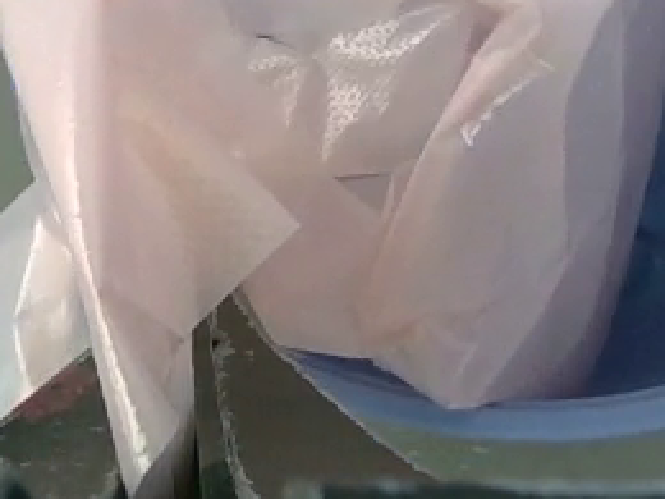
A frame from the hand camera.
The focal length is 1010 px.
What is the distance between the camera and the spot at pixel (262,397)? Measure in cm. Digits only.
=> 9.5
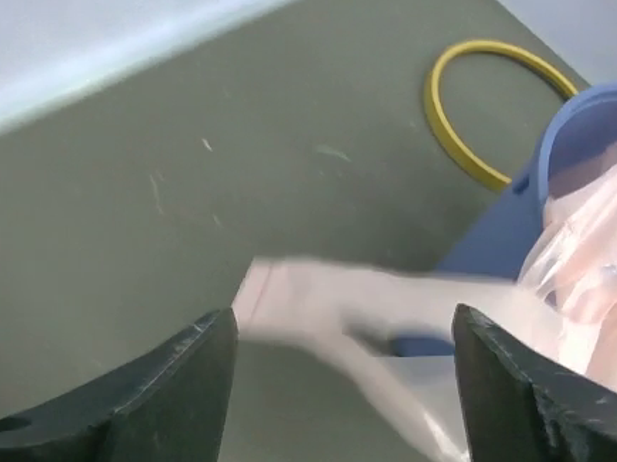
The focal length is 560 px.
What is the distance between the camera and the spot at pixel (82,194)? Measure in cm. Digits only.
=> 52.7
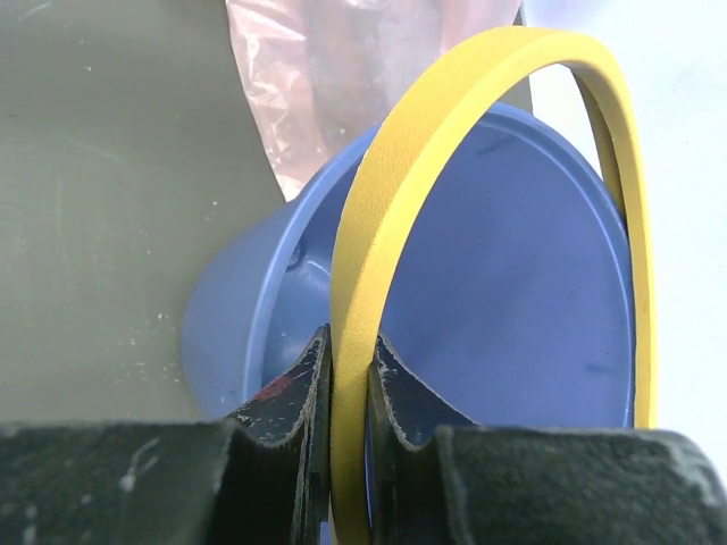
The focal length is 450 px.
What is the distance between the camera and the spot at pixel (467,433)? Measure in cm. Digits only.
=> 3.3
